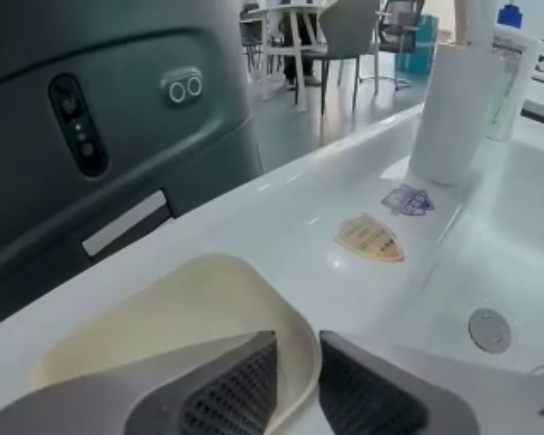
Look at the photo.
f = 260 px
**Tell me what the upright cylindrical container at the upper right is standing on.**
the white sink counter

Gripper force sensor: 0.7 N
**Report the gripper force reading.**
The gripper force reading is 0.7 N.

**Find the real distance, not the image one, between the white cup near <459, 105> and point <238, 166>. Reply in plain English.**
My estimate is 28 centimeters.

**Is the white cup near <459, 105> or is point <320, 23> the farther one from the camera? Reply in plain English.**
Point <320, 23> sits farther back.

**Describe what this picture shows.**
A gripper is by a cream shallow dish on a white sink counter with two small shield-shaped pieces and a white cup, while a dark machine-like body stands on the left and chairs and a table are in the background.

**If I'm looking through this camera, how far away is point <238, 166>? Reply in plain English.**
That's 37 centimeters.

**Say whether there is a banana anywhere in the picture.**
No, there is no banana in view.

